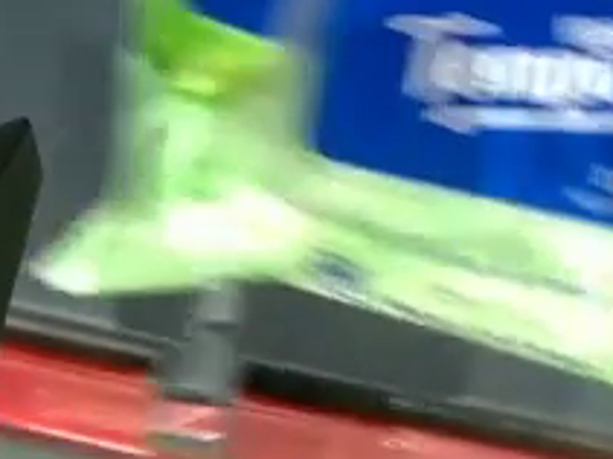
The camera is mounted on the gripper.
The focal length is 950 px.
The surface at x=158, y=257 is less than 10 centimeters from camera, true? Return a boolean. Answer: False
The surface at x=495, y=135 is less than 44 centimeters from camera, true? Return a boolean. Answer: True
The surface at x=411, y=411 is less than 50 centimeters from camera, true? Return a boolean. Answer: True
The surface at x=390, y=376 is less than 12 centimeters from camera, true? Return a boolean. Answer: False
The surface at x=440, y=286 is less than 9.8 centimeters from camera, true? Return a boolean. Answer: False
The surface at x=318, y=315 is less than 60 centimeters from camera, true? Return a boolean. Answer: True
